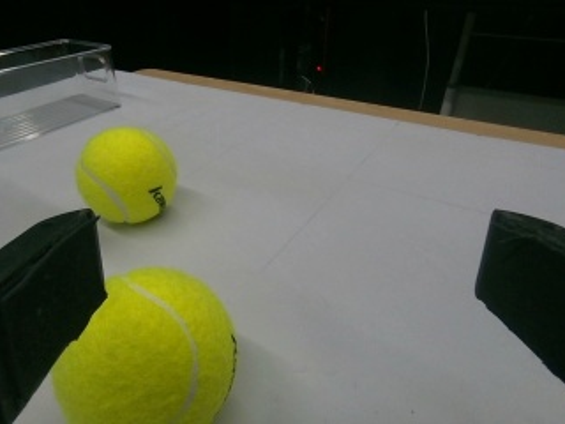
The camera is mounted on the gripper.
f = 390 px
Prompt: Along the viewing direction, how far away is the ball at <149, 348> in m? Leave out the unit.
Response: 0.113

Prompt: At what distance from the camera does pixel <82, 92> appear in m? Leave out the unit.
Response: 0.423

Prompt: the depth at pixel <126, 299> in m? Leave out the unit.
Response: 0.121

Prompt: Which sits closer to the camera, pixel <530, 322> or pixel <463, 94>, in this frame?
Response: pixel <530, 322>

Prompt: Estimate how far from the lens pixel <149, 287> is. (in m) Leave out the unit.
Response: 0.127

